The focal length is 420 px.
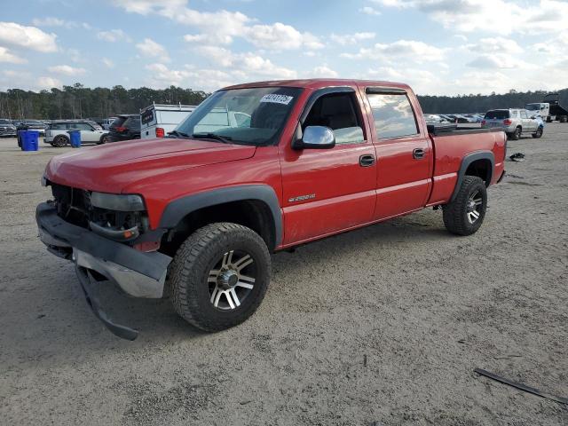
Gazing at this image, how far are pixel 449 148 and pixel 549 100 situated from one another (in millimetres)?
47540

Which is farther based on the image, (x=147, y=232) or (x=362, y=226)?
(x=362, y=226)

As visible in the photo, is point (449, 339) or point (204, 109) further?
point (204, 109)

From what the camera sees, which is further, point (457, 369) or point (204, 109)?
point (204, 109)

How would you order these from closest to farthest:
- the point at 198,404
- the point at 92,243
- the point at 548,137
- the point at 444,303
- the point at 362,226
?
the point at 198,404 → the point at 92,243 → the point at 444,303 → the point at 362,226 → the point at 548,137

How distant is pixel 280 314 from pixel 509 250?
10.0 ft

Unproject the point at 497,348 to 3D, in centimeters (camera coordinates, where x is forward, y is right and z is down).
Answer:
(294, 147, 93)

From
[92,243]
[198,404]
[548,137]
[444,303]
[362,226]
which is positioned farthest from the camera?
[548,137]

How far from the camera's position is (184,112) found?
14195 mm

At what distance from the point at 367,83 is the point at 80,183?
9.35 feet

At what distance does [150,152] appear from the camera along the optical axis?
319 cm

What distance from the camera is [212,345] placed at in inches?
119

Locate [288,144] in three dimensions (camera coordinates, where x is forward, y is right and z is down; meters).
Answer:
(3.45, 0.04, -0.56)

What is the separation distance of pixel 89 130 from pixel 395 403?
85.6 feet

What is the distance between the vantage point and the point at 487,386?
8.33ft

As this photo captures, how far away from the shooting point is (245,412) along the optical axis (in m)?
2.36

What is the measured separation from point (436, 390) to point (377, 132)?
250 centimetres

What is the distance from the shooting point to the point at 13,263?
4.56m

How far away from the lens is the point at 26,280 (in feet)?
13.5

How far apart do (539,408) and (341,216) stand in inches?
81.8

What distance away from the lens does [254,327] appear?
3.28 meters

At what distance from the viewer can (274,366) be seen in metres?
2.77

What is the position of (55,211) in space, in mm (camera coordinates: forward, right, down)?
(3615, -1944, -11)
